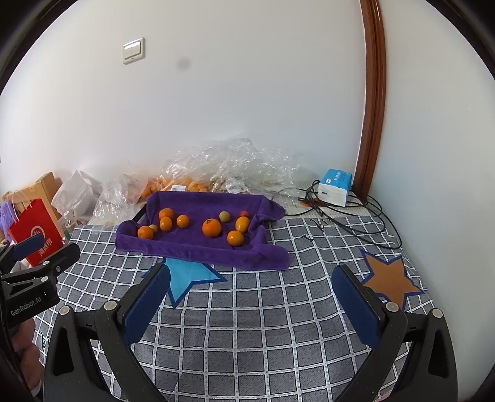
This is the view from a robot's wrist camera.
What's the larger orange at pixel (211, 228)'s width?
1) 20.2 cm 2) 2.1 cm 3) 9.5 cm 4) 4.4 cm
4) 4.4 cm
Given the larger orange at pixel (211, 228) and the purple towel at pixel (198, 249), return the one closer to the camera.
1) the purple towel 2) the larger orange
1) the purple towel
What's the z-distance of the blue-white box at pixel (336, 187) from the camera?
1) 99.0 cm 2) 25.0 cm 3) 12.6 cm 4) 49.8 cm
4) 49.8 cm
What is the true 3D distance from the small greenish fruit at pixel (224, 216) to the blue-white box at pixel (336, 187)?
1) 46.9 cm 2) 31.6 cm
2) 31.6 cm
